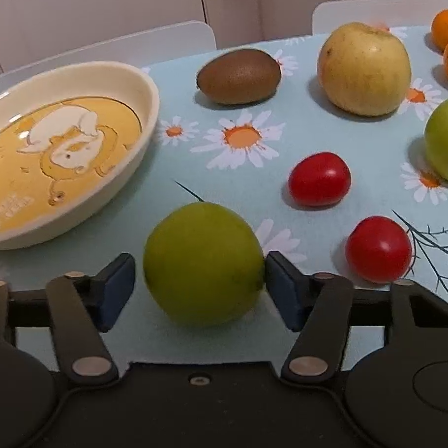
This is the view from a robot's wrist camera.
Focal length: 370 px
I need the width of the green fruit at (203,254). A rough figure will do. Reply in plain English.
A grasp on the green fruit at (203,254) requires a jaw opening of about 0.05 m.

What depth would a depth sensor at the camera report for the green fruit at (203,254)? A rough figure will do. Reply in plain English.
From the viewpoint of this photo, the green fruit at (203,254) is 0.13 m away.

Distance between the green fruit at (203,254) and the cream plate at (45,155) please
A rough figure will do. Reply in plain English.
The direct distance between the green fruit at (203,254) and the cream plate at (45,155) works out to 0.19 m.

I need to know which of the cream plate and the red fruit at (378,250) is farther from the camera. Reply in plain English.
In this photo, of the cream plate and the red fruit at (378,250), the more distant one is the cream plate.

